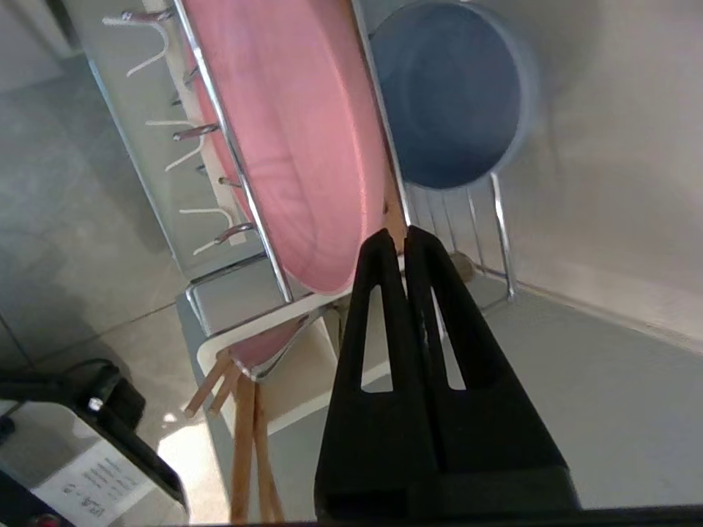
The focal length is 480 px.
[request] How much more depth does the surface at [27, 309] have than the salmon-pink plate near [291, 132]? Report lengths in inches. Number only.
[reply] 18.5
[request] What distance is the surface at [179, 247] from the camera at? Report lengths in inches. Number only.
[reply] 25.6
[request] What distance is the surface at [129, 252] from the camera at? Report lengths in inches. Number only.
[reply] 30.9
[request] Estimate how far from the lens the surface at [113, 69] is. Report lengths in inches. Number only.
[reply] 23.1
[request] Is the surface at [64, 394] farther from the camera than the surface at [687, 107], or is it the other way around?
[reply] surface at [64, 394]
